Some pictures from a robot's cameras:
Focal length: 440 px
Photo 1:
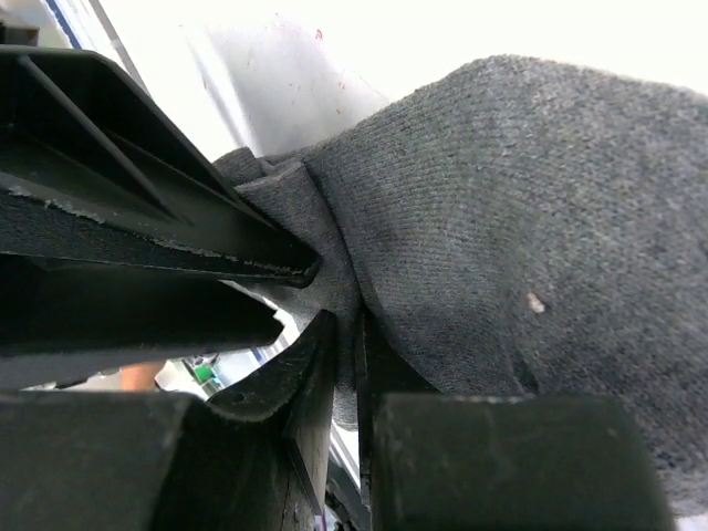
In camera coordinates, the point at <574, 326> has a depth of 0.067 metres.
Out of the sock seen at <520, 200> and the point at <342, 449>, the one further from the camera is the point at <342, 449>.
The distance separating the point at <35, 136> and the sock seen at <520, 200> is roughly 0.104 metres.
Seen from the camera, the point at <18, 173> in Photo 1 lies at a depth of 0.086 metres.
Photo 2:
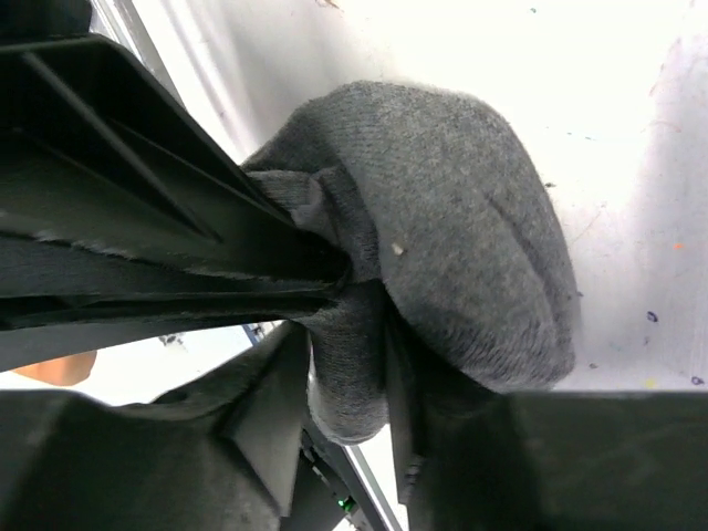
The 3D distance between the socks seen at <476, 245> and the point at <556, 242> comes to 0.016 metres.
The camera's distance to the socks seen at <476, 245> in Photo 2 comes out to 0.087 metres.
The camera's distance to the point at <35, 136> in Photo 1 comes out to 0.097 metres.
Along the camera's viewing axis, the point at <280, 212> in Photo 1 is 0.121 metres out.
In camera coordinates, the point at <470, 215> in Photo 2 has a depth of 0.086 metres.
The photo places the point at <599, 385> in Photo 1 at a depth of 0.068 metres.
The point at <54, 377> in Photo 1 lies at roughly 0.102 metres from the camera.
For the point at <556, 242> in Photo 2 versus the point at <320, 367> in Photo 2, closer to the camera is the point at <556, 242> in Photo 2.
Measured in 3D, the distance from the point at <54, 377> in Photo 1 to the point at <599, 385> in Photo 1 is 0.115 metres.
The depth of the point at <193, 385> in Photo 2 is 0.084 metres.
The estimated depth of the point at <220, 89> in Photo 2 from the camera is 0.151 metres.
